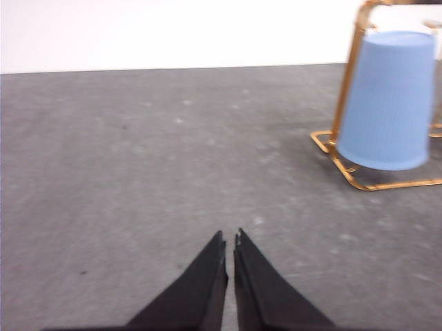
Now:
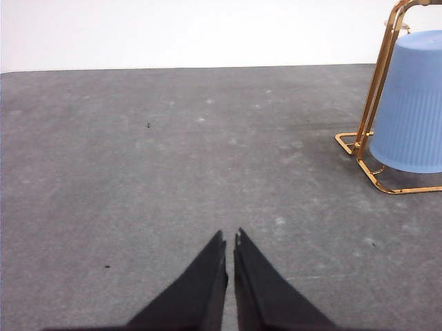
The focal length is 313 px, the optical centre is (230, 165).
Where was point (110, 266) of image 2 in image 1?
[86, 272]
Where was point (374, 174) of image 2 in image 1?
[350, 172]
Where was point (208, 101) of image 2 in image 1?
[185, 102]
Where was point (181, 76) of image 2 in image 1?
[159, 77]
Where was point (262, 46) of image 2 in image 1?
[239, 47]
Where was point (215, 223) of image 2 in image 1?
[194, 225]
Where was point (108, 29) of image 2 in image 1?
[81, 29]
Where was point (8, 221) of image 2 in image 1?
out of view
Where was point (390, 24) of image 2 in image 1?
[358, 23]
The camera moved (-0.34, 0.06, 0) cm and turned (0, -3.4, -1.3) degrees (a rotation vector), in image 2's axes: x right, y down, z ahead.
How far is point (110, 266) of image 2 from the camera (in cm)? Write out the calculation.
Match in image 1: (86, 272)
Lens distortion: small
Without the rotation = (86, 272) rotated by (0, 3.4, 1.3) degrees = (106, 266)
Parallax in x = 106 - 110 = -4 px, too small to triangulate
Depth by eye ≈ 25.0 cm
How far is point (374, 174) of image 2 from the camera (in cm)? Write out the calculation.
Match in image 1: (350, 172)
Lens distortion: small
Without the rotation = (350, 172) rotated by (0, 3.4, 1.3) degrees = (372, 175)
Parallax in x = 372 - 374 = -2 px, too small to triangulate
Depth by eye ≈ 35.7 cm
